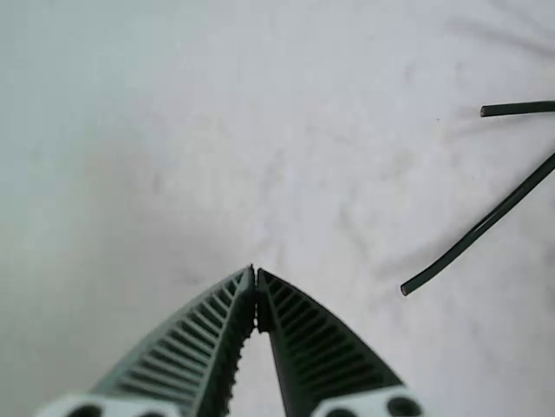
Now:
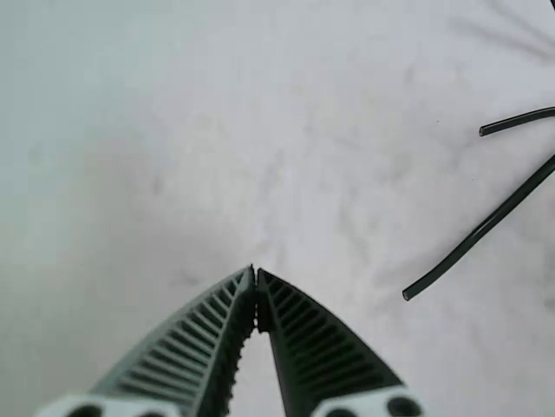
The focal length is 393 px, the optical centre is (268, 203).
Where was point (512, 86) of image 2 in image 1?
[511, 84]
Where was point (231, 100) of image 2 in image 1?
[230, 100]
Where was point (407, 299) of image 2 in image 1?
[405, 294]
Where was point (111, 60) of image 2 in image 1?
[111, 61]
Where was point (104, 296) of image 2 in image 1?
[105, 296]
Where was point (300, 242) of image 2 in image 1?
[300, 241]
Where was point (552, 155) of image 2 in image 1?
[553, 153]
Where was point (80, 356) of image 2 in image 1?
[81, 355]
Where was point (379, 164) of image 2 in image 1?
[378, 163]
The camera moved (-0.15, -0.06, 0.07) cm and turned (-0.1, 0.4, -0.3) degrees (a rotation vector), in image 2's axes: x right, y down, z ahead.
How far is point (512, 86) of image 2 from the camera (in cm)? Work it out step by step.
Same point in image 1: (511, 84)
Lens distortion: small
Without the rotation = (511, 84) rotated by (0.1, -0.4, 0.3) degrees = (508, 85)
Disparity in x = 508 − 512 = -4 px, too small to triangulate
Depth by eye ≈ 17.1 cm
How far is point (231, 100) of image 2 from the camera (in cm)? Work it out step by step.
Same point in image 1: (230, 100)
Lens distortion: small
Without the rotation = (230, 100) rotated by (0.1, -0.4, 0.3) degrees = (228, 99)
Disparity in x = 228 − 231 = -3 px, too small to triangulate
Depth by eye ≈ 18.5 cm
